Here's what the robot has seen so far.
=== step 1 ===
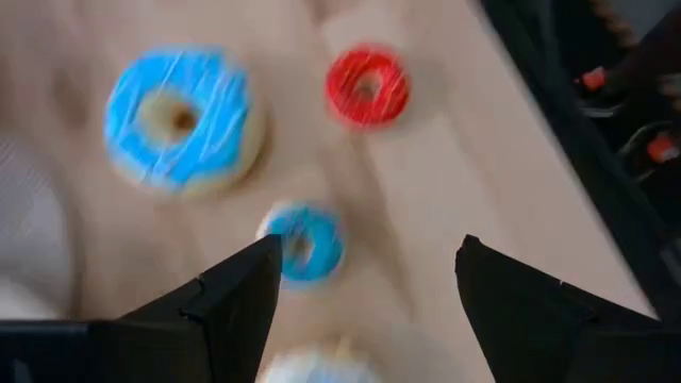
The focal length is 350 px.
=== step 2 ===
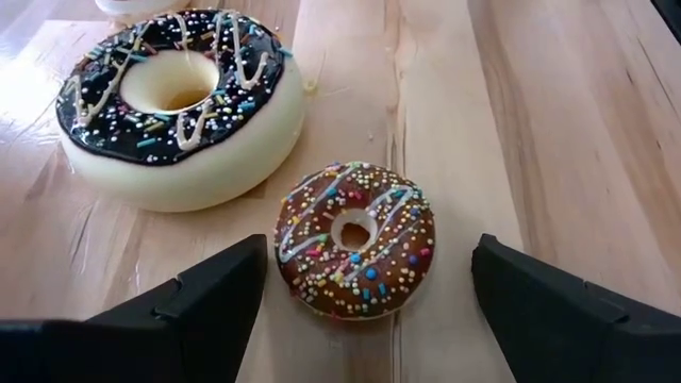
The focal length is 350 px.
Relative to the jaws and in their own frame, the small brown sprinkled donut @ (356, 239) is 0.6 centimeters to the left, 0.8 centimeters up and 0.5 centimeters back.
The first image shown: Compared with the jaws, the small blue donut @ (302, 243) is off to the left.
